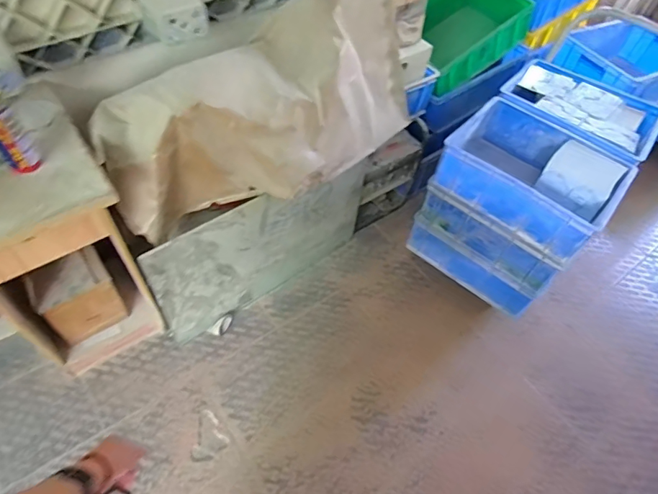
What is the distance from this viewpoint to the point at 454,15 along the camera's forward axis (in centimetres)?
176.2

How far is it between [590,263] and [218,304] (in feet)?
5.124

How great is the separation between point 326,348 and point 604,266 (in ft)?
4.190

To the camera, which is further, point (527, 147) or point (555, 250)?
point (527, 147)

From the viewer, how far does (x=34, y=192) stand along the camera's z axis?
927 mm

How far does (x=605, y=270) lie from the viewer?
73.40 inches

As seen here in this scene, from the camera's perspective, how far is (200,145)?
44.39 inches

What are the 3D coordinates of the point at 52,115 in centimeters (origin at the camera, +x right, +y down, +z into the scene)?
(-66.6, -31.7, 105.7)

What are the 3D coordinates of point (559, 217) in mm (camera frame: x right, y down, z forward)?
(619, -80, 1175)

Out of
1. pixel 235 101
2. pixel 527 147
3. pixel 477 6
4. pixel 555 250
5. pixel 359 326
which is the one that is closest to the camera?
pixel 235 101

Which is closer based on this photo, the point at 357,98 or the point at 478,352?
the point at 357,98

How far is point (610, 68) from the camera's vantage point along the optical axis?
1.592m

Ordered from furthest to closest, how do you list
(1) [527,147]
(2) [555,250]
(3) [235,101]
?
(1) [527,147] → (2) [555,250] → (3) [235,101]

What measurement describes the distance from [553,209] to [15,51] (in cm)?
140.5

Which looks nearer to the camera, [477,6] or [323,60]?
[323,60]

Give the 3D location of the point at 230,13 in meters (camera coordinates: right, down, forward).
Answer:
(-0.291, -0.691, 1.296)

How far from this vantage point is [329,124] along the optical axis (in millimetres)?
1204

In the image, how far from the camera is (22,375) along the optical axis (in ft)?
4.605

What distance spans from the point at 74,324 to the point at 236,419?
553 millimetres

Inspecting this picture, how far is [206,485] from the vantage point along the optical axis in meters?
1.243

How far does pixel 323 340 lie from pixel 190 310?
0.462m

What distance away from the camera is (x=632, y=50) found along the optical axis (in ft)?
6.137

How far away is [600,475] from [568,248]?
74.1cm
